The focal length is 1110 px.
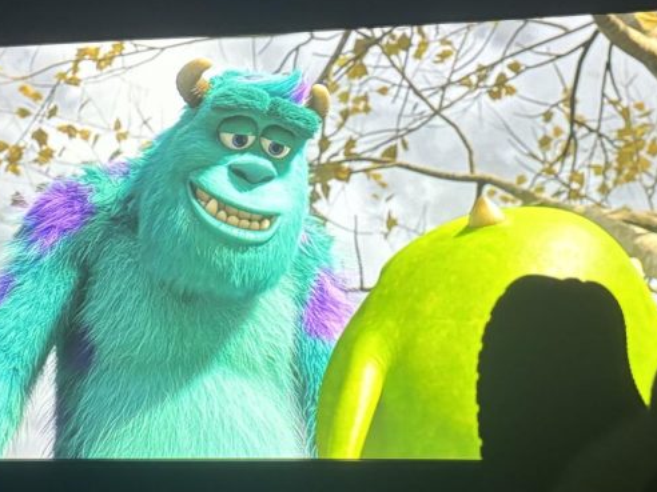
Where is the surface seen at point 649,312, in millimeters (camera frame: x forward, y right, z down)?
(4505, 1315, 274)

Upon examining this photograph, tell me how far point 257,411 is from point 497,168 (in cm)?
144

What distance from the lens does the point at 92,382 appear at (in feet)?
15.9

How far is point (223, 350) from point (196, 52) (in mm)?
1377

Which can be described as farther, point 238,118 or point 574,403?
point 238,118

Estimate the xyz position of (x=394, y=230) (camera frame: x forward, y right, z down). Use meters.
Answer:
(4.67, 0.28, -0.06)

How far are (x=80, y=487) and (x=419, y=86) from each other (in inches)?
91.3

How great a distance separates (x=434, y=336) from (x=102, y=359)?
1460 millimetres

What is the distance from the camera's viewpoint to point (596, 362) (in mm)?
802

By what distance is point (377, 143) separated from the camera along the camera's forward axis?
4801 mm

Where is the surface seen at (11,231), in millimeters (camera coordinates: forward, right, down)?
(5045, -1424, -61)

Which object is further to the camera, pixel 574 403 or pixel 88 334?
pixel 88 334

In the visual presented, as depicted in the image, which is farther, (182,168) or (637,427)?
(182,168)

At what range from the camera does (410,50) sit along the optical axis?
16.3 feet

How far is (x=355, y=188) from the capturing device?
4764 mm

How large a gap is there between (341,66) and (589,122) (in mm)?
1122

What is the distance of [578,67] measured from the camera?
15.7 ft

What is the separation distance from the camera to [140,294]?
4824mm

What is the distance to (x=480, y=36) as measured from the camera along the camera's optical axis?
4.89 m

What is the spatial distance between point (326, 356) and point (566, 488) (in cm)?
396

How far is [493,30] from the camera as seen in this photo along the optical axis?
488cm
